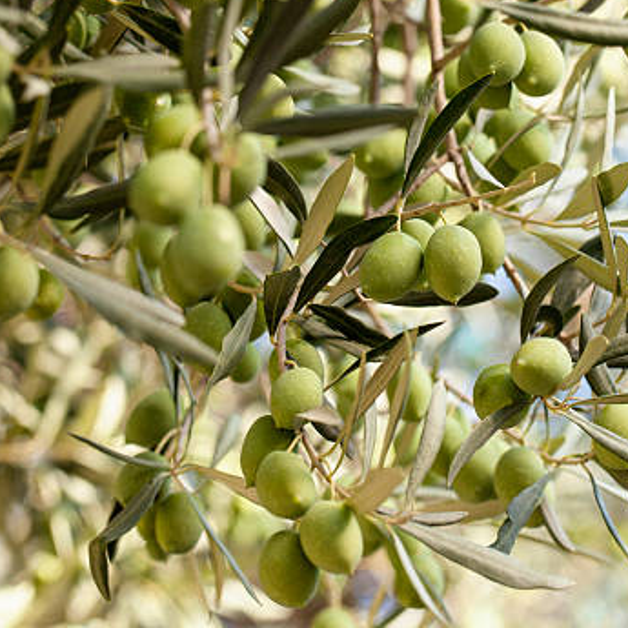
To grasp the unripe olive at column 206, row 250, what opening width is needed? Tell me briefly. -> I'd estimate 1.7 cm.
